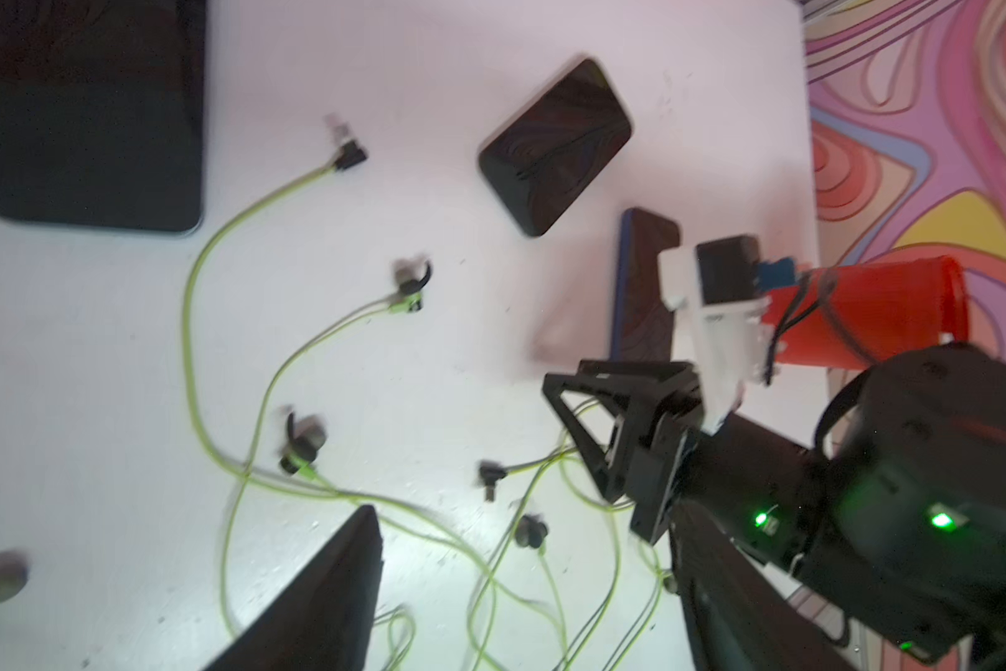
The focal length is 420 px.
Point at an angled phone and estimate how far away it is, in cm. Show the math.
Location: (552, 146)
Edge pixels: (526, 110), (591, 181)
Apparent size = √((591 - 526)² + (181 - 110)²) = 96 px
Physical size ≈ 7.4 cm
Distance = focal length · physical size / apparent size = 420 · 7.4 / 96 = 32.4 cm
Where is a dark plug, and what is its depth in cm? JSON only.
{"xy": [350, 152], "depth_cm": 24.1}
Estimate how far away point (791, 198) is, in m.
0.538
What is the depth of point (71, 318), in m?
0.181
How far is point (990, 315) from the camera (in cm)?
47.9
